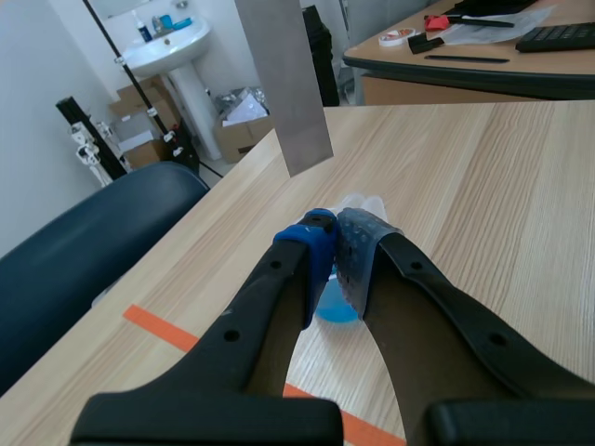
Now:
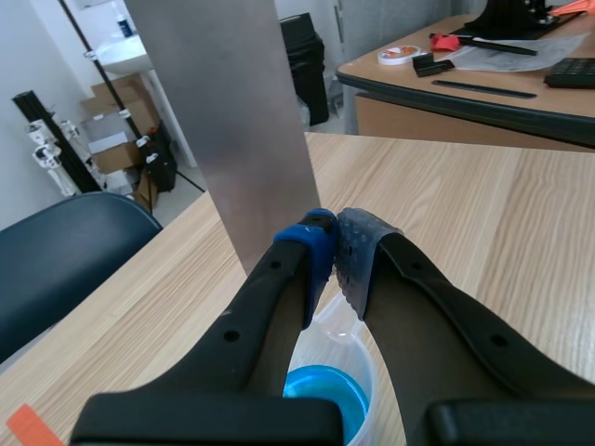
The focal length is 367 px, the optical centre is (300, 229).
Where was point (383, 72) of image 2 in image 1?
[383, 53]
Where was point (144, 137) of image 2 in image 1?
[170, 133]
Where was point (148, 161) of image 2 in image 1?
[175, 154]
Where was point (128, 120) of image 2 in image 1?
[155, 117]
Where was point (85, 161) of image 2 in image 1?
[119, 158]
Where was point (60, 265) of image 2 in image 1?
[136, 219]
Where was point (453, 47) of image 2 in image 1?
[443, 26]
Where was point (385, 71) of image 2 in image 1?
[385, 51]
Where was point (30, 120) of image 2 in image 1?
[71, 123]
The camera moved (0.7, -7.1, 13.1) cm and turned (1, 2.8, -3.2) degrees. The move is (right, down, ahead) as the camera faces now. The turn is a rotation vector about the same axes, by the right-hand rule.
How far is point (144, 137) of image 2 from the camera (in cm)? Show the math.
Match in image 1: (170, 133)
Lens distortion: small
With the camera's turn undone = (170, 133) rotated by (-1, -2.8, 3.2) degrees = (156, 130)
Disparity in x = 156 - 144 = 12 px
Pixels from centre = 156 - 300 = -144 px
Depth = (focal length * move right - pixels from centre * move ahead) / disparity = (367 * 0.7 - (-144) * 13.1) / 12 = (256.9 - (-1886.4)) / 12 = 2143.3 / 12 = 178.6 cm
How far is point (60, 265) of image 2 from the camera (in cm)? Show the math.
Match in image 1: (136, 219)
Lens distortion: small
With the camera's turn undone = (136, 219) rotated by (-1, -2.8, 3.2) degrees = (115, 215)
Disparity in x = 115 - 60 = 55 px
Pixels from centre = 115 - 300 = -185 px
Depth = (focal length * move right - pixels from centre * move ahead) / disparity = (367 * 0.7 - (-185) * 13.1) / 55 = (256.9 - (-2423.5)) / 55 = 2680.4 / 55 = 48.7 cm
